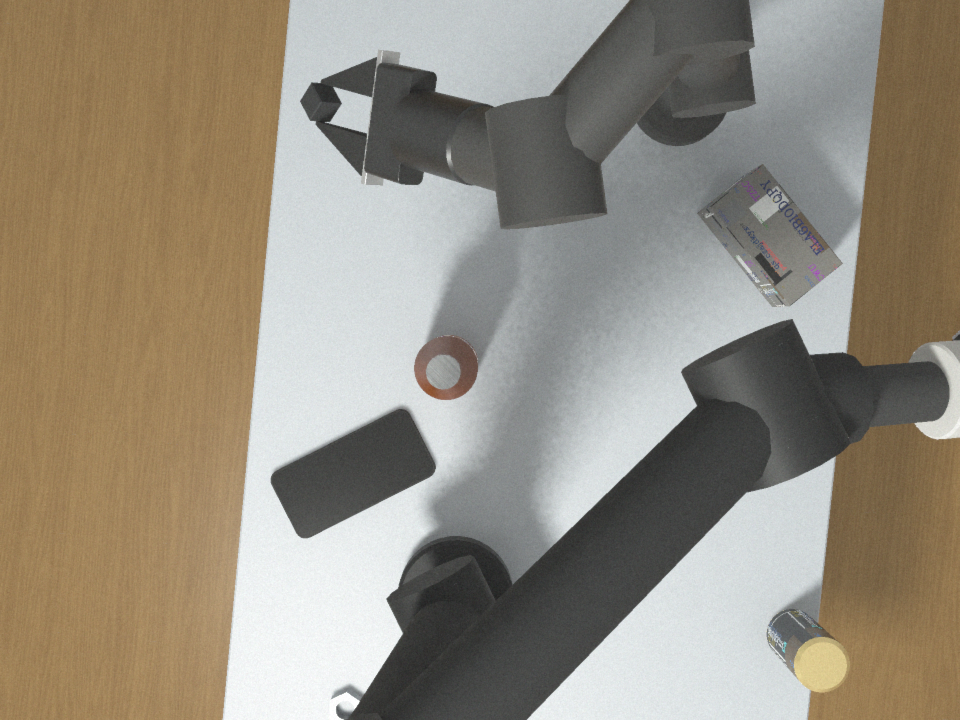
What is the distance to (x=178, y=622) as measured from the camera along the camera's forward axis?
212.4cm

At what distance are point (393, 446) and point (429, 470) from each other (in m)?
0.045

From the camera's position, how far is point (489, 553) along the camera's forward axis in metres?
1.392

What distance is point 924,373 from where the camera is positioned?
3.405 ft

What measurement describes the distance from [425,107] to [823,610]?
1.375m

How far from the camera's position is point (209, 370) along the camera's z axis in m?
2.113

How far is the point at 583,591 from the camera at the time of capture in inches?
35.25

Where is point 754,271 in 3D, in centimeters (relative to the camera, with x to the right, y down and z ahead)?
(27.5, -8.9, 136.6)

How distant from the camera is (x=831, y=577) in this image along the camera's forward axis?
2.121 metres

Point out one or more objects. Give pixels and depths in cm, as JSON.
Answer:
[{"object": "can", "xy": [808, 650], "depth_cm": 129.2}, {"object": "box", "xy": [769, 238], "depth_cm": 133.2}]

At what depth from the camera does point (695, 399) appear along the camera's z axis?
1009mm

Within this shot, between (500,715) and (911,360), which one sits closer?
(500,715)

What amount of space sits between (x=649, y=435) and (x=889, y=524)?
85.4cm

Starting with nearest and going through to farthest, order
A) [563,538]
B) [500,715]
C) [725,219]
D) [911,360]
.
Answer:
1. [500,715]
2. [563,538]
3. [911,360]
4. [725,219]

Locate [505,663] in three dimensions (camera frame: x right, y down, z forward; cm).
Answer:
(1.6, 19.3, 86.7)

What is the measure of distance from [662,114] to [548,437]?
35.0cm

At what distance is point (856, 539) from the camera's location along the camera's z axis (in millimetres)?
2120

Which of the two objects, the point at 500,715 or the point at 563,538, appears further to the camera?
the point at 563,538
